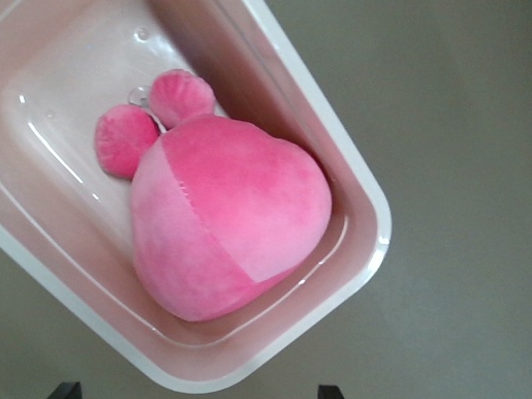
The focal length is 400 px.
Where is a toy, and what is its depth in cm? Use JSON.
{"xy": [231, 203], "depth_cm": 29.5}
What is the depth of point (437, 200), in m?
0.48
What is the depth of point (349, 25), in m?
0.40
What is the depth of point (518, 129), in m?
0.47
